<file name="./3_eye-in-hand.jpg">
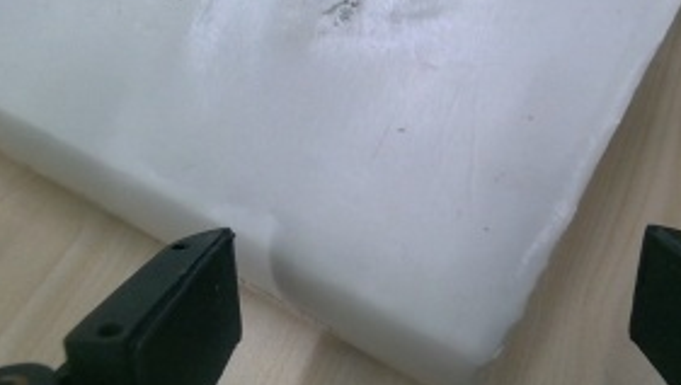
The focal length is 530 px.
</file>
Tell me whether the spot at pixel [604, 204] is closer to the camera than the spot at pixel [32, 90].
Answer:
No
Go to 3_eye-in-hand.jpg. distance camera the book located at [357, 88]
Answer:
Approximately 11.8 cm
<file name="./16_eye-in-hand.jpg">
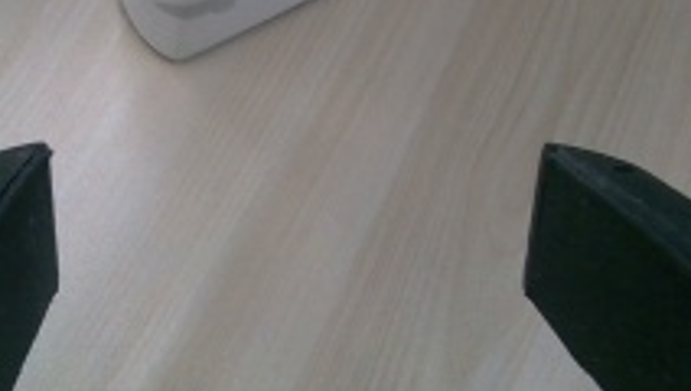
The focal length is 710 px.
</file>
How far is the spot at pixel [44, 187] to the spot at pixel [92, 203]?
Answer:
Approximately 9.4 cm
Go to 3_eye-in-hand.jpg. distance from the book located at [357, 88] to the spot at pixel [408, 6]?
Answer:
Approximately 2.2 cm
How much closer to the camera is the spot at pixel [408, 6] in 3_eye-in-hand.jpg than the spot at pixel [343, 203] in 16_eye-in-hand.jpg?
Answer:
8.7 cm
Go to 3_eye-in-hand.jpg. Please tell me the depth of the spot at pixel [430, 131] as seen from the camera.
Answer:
Approximately 11.3 cm
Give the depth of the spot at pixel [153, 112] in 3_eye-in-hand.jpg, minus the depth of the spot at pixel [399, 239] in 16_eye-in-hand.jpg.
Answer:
-8.0 cm
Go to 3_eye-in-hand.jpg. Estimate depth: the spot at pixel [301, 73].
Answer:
Approximately 12.1 cm
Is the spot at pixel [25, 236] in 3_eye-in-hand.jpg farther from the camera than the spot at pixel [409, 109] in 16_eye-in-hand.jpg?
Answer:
No
